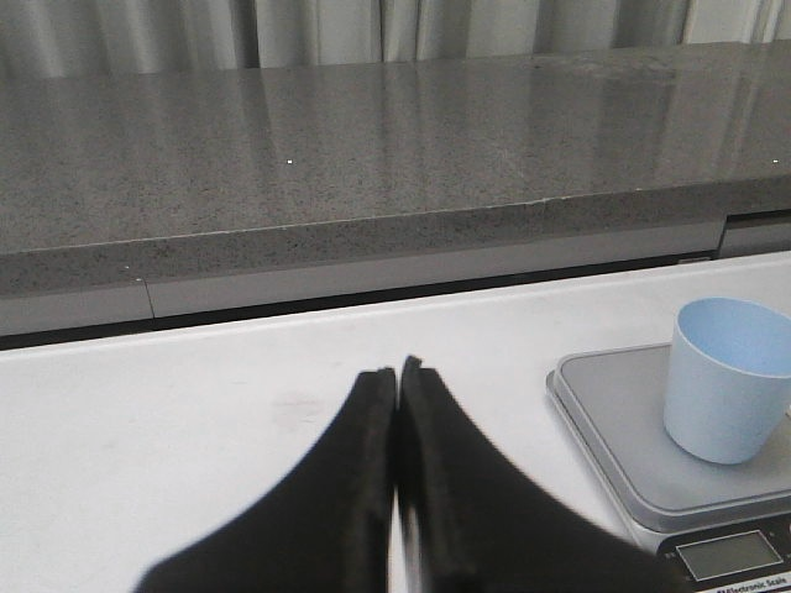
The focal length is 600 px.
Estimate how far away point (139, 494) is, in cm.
40.3
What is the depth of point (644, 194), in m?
0.599
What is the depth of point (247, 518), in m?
0.069
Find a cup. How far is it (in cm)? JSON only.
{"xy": [729, 371], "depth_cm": 33.2}
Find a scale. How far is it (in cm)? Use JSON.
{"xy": [714, 519], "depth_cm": 35.5}
